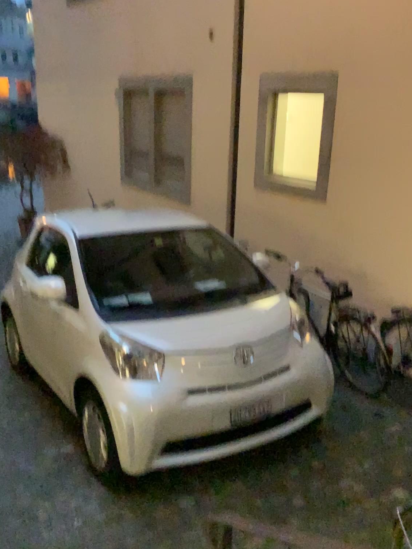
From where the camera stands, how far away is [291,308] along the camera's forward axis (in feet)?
13.7

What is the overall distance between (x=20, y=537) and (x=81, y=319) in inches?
49.3

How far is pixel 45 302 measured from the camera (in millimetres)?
3798

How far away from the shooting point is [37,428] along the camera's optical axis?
164 inches

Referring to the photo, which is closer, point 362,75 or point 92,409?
point 92,409

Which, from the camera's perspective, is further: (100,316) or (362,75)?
(362,75)

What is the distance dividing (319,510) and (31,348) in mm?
2408

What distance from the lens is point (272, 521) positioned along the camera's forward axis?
317 centimetres

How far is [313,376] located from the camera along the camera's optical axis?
13.0ft

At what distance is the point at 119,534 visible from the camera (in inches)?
121

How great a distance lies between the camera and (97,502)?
336cm

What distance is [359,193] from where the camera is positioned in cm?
498

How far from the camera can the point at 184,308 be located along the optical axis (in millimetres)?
3878

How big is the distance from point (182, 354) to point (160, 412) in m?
0.36

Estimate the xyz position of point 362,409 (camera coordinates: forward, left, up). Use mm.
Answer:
(4488, -1218, -1047)

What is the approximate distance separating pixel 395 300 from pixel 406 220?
26.5 inches

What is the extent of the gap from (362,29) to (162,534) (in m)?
4.10

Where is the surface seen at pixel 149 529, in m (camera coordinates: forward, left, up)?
(3.13, 0.31, -1.38)

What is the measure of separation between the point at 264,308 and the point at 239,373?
600mm

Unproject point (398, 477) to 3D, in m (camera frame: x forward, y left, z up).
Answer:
(3.67, -1.22, -1.29)
